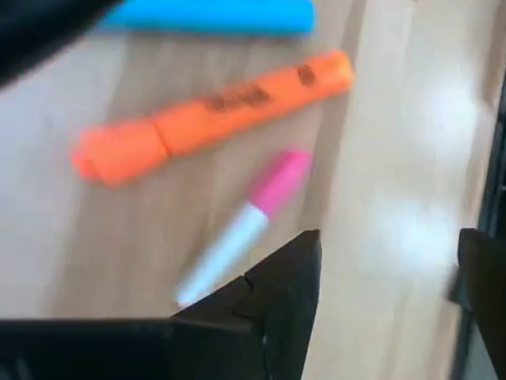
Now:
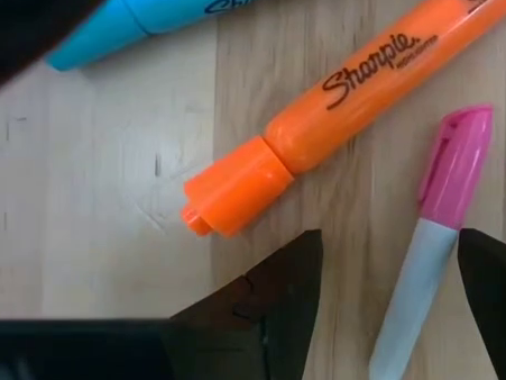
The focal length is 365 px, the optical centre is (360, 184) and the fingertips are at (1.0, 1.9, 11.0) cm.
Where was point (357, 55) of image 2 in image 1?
[230, 91]
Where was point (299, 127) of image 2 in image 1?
[180, 123]
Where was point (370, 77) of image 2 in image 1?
[236, 107]
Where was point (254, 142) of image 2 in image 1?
[145, 122]
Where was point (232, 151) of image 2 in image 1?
[127, 123]
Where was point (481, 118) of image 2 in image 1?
[300, 158]
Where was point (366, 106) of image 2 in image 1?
[229, 124]
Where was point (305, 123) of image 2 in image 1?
[186, 122]
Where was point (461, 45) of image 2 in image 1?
[294, 108]
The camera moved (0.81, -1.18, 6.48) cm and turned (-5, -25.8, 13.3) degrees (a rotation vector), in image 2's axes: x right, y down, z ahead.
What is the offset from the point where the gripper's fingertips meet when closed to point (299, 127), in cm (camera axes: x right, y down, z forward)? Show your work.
Match in image 1: (180, 123)
Lens distortion: small
Corrected for the turn = (180, 123) rotated by (5, 25.8, -13.3) degrees = (343, 119)
Disparity in x = 343 - 299 = 44 px
Pixels from centre = 343 - 360 = -17 px
Depth = (focal length * move right - pixels from centre * move ahead) / disparity = (365 * 0.81 - (-17) * 6.48) / 44 = (295.65 - (-110.16)) / 44 = 405.81 / 44 = 9.2 cm
Right of the camera = (x - centre x) * depth / focal length = (299 - 360) * 9.2 / 365 = -1.5 cm
Down from the camera = (y - centre y) * depth / focal length = (127 - 184) * 9.2 / 365 = -1.4 cm
From the fingertips = (right, down, depth) - fingertips = (-1.5, -1.4, 9.2) - (1.0, 1.9, 11.0) = (-2.5, -3.3, -1.8) cm
Between the fingers? no
